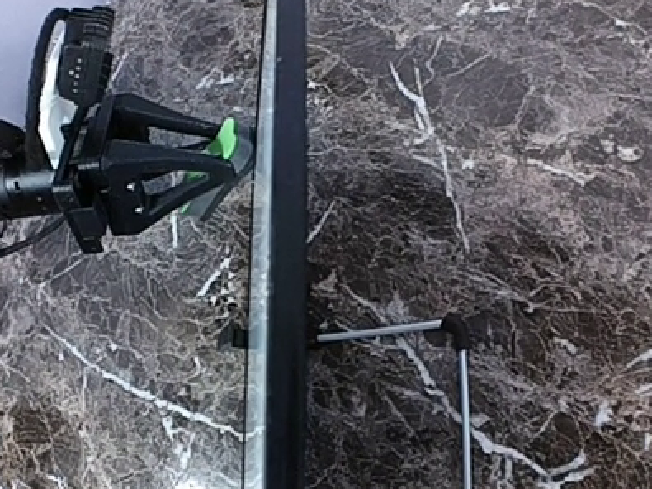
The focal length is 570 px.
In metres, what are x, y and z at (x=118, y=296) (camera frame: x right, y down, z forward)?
(-0.182, 0.044, 0.470)

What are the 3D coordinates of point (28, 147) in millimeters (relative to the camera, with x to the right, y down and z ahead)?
(-176, -61, 303)

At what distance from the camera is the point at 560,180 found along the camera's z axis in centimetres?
34.2

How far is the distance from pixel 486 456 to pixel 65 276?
1.366 feet

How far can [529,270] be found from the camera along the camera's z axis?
332 mm

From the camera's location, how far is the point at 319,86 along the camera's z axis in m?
0.455

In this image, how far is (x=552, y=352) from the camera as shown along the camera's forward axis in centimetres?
30.9

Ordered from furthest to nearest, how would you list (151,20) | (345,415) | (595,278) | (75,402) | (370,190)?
1. (151,20)
2. (75,402)
3. (370,190)
4. (345,415)
5. (595,278)

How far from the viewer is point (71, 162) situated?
30.4 centimetres

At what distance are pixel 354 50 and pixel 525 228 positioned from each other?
0.212 meters

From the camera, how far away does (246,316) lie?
406mm

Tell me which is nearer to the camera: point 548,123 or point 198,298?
point 548,123

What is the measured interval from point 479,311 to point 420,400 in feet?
0.214

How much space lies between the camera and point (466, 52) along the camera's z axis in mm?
405

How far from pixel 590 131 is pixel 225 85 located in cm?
31.8

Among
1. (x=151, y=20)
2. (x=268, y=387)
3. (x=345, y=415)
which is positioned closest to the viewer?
(x=268, y=387)

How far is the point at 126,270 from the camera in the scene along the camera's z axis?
476mm

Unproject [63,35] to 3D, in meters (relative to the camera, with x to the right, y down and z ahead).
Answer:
(-0.135, -0.113, 0.263)

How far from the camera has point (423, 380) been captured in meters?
0.336

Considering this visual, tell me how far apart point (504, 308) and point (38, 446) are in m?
0.420

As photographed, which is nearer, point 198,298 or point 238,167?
point 238,167

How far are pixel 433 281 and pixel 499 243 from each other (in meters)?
0.049

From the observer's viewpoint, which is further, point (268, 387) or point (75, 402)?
point (75, 402)
